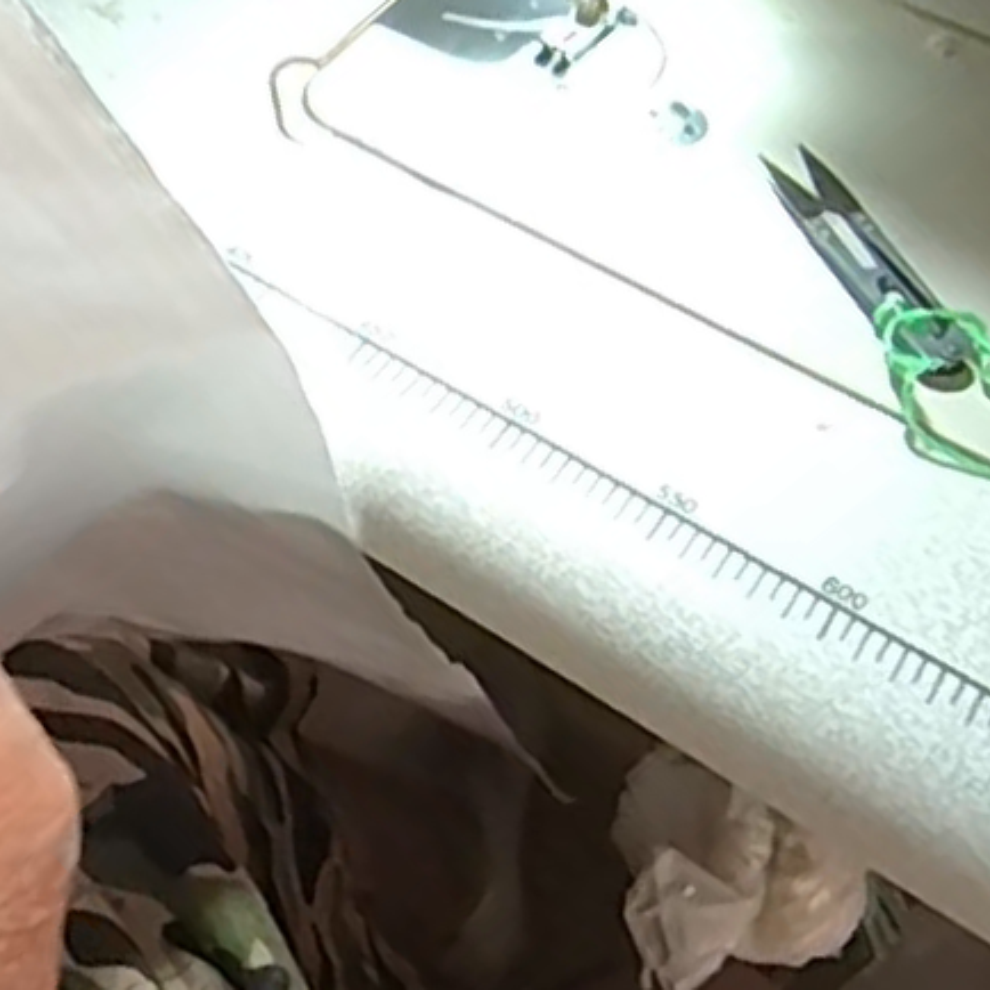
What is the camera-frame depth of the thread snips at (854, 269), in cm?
40.7
